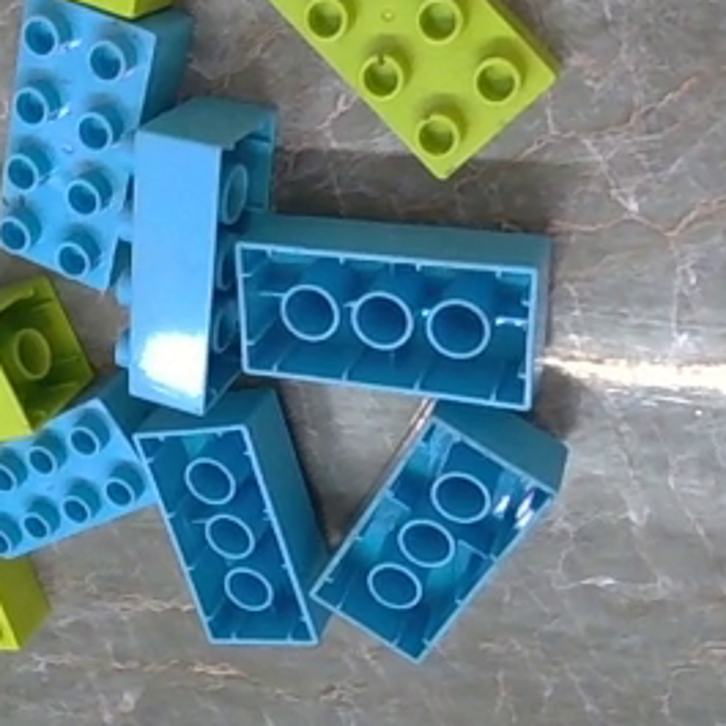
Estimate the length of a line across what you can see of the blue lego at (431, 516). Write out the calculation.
True size ≈ 3.1 cm
Opposite edges: (382, 485), (499, 560)
Size in pixels = √((499 − 382)² + (560 − 485)²) = 139 px
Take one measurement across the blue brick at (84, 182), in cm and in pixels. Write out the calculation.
True size ≈ 6.2 cm
Opposite edges: (72, 277), (108, 14)
Size in pixels = √((108 − 72)² + (277 − 14)²) = 265 px
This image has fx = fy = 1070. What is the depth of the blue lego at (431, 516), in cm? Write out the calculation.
Distance = focal length × true size ÷ size in pixels = 1070 × 3.1 ÷ 139 = 23.9 cm
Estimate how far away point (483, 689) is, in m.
0.28
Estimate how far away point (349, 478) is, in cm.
27.2
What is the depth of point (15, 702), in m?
0.36
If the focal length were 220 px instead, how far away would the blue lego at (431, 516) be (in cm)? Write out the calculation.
Distance = focal length × true size ÷ size in pixels = 220 × 3.1 ÷ 139 = 4.9 cm
